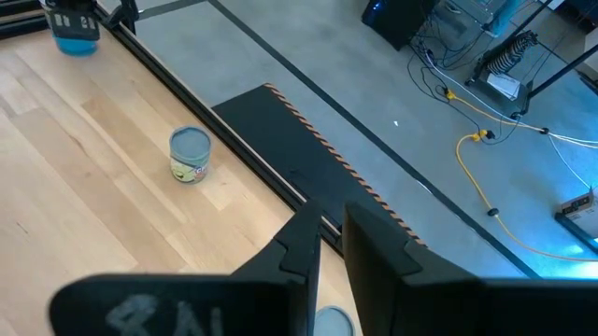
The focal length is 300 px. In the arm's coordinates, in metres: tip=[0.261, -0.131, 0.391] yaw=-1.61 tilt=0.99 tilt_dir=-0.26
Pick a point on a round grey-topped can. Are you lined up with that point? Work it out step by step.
Round grey-topped can: at (190, 139)
Going straight down, the gripper lands at: (220, 329)
Error right in the picture ≈ -0.093 m
Error up in the picture ≈ 0.259 m
Picture right, in the arm's axes = (cos(yaw), sin(yaw)) = (cos(-1.61), sin(-1.61)) = (-0.039, -0.999)
Picture up, in the arm's axes = (-sin(yaw), cos(yaw)) = (0.999, -0.039)
Move = error right × picture right + error up × picture up = -0.093 × (-0.039, -0.999) + 0.259 × (0.999, -0.039) = (0.262, 0.083) m
New position = tip + move = (0.261, -0.131) + (0.262, 0.083) = (0.523, -0.048) m
Distance to move = √(0.262² + 0.083²) = 0.275 m
Lined up (within 0.02 m)? 0.275 ≥ 0.02, so no
